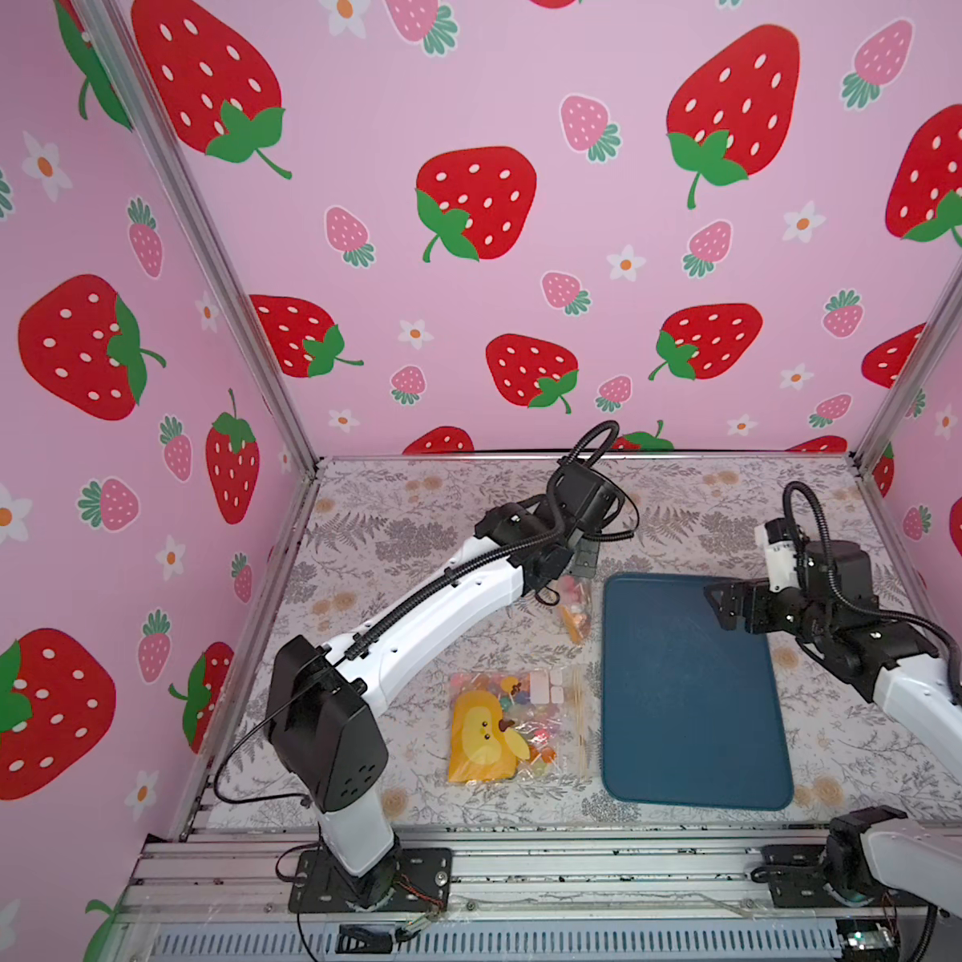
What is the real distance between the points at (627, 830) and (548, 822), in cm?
11.2
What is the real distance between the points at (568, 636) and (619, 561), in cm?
18.2
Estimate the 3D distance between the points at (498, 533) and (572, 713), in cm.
44.0
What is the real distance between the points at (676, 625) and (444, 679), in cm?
39.4
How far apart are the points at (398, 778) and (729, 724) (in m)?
0.493
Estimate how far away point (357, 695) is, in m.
0.445
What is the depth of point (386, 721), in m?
0.894
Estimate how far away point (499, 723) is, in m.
0.863
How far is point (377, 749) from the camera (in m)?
0.478
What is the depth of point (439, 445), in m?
1.280
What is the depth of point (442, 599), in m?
0.507
